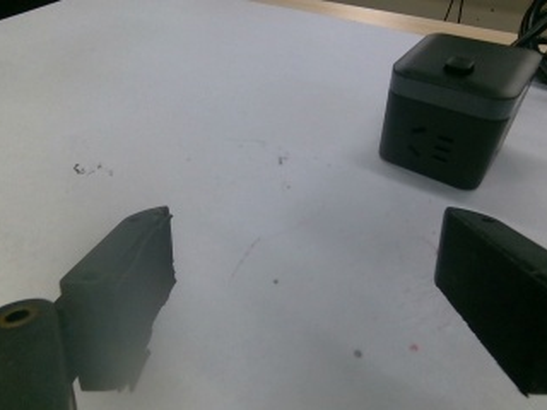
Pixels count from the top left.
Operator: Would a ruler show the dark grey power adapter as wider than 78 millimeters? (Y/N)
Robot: N
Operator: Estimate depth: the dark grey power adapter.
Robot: 176 millimeters
